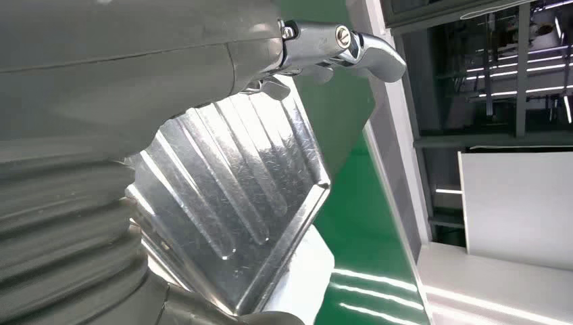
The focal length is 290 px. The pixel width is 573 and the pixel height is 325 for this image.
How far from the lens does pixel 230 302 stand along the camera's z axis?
0.971 ft

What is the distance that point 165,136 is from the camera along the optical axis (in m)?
0.240

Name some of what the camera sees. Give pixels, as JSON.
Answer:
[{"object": "tray", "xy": [230, 183]}]
